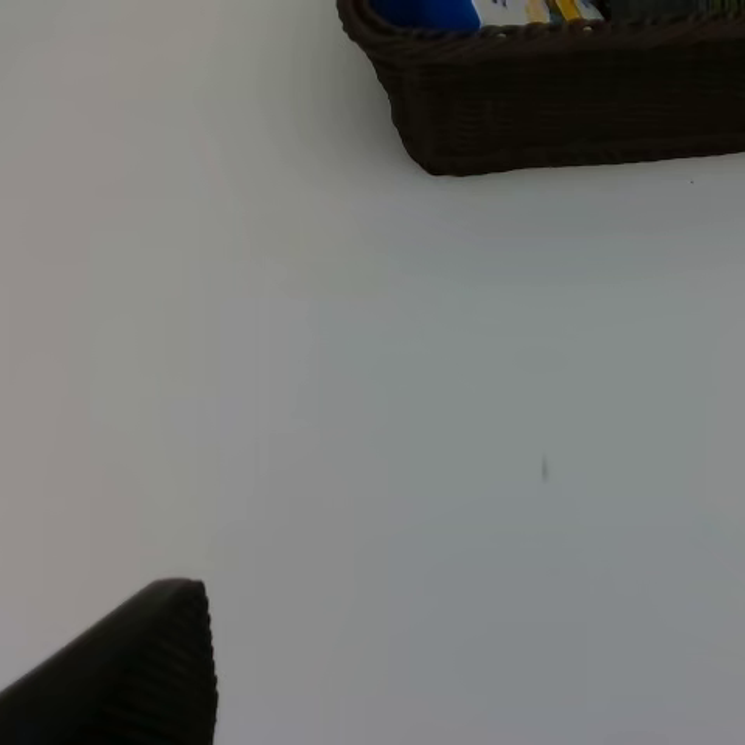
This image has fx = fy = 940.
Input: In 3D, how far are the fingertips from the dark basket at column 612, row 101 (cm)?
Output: 40.1
